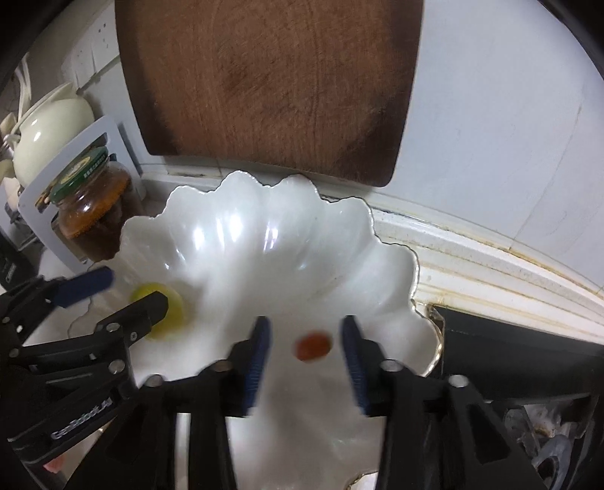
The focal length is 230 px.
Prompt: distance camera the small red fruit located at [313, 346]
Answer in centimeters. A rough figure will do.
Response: It's about 18 centimeters away.

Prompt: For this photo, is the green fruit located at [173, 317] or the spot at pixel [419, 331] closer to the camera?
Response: The spot at pixel [419, 331] is in front.

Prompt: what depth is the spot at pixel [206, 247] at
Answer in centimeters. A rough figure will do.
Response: About 22 centimeters from the camera.

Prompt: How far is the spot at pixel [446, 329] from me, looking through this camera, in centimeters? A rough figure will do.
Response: The spot at pixel [446, 329] sits about 18 centimeters away.

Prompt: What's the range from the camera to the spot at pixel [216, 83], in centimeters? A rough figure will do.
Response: Looks like 13 centimeters.

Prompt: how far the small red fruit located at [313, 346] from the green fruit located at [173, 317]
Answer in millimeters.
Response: Just about 114 millimeters.

